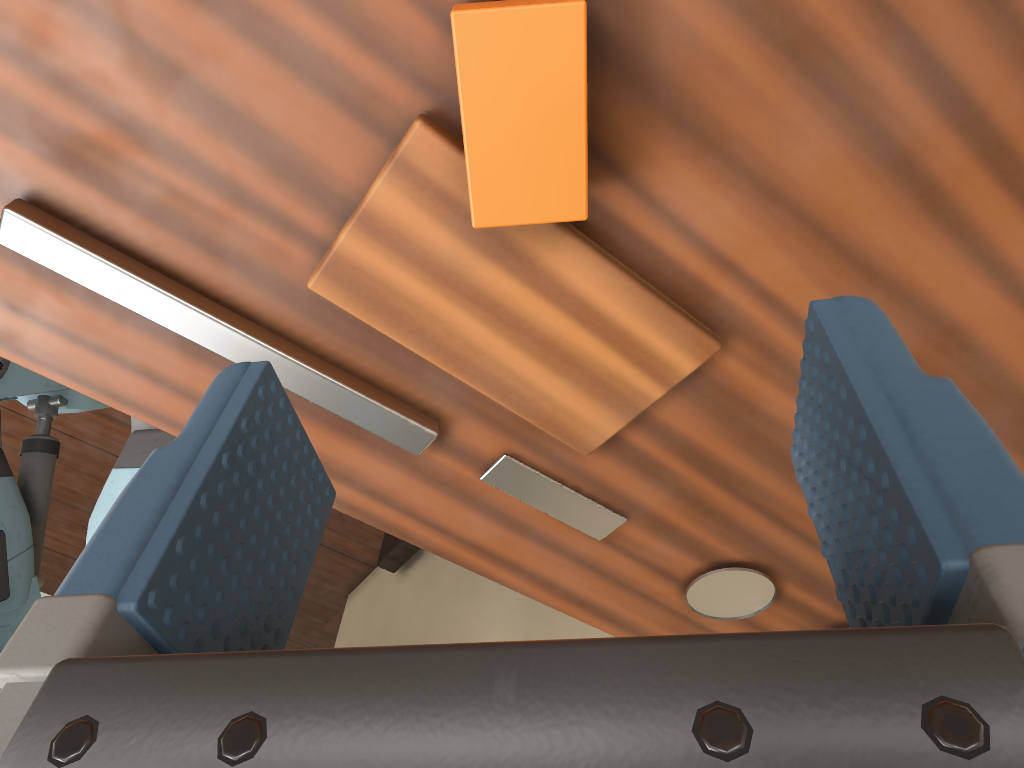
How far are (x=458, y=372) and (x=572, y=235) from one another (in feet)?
0.248

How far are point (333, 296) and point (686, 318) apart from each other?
133mm

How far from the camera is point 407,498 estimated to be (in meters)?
0.342

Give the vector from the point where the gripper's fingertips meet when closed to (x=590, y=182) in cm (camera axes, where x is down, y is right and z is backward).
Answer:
(-7.3, 2.1, -10.0)

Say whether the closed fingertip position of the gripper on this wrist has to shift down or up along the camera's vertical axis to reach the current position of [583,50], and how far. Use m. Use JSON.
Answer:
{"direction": "up", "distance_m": 0.095}

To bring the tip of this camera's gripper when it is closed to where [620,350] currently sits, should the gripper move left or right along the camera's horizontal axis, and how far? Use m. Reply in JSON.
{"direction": "right", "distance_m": 0.037}

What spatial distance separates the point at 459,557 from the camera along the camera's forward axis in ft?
1.217

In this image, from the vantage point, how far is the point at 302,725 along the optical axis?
0.063 metres

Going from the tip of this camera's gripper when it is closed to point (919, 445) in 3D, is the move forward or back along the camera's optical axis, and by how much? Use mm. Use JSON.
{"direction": "back", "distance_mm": 47}

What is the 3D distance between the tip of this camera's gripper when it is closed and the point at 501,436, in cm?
18.0

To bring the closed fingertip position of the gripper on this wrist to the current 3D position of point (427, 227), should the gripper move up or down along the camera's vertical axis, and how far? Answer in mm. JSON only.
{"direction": "up", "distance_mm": 59}

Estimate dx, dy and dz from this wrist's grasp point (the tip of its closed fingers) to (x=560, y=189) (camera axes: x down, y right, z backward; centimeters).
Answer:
(-6.4, 1.0, -7.5)

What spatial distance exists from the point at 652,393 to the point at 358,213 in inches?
5.26

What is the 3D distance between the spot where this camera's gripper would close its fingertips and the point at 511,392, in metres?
0.152

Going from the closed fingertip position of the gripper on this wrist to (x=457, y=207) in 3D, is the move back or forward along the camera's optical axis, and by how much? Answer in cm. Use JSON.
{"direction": "forward", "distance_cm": 10.0}

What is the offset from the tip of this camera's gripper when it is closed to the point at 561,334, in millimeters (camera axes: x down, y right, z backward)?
(-24, 14, -131)

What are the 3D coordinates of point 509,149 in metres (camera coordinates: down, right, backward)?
(-0.068, -0.001, -0.199)

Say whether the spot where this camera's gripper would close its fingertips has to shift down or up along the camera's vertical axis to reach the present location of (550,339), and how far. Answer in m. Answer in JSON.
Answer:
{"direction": "up", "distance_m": 0.022}

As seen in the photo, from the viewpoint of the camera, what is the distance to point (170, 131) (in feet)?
0.750

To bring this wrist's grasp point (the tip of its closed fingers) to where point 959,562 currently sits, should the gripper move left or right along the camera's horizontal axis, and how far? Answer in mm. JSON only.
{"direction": "right", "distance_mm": 42}
